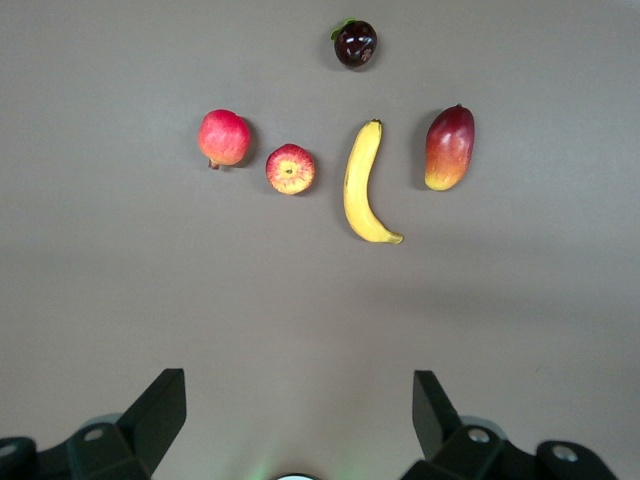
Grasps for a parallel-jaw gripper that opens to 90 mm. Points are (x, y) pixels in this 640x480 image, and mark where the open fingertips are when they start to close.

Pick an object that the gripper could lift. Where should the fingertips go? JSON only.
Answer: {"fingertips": [[418, 149], [476, 147]]}

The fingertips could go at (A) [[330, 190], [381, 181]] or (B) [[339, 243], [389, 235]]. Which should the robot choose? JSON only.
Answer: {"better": "A", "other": "finger_hits_object"}

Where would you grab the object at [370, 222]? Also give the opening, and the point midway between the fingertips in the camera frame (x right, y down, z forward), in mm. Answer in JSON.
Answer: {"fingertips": [[337, 194], [374, 186]], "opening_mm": 59, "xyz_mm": [51, -85, 609]}

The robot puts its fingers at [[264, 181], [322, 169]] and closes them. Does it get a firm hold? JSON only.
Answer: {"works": true}

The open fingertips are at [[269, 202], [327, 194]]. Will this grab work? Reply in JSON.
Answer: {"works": false, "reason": "slips"}

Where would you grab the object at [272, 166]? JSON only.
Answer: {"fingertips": [[290, 199], [294, 138]]}

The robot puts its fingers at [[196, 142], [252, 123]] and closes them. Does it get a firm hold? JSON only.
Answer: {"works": true}

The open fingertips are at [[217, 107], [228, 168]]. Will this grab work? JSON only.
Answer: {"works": true}

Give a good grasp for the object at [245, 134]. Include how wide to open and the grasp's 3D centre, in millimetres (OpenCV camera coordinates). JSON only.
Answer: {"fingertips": [[215, 108], [231, 168]], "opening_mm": 90, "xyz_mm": [-148, -157, 577]}

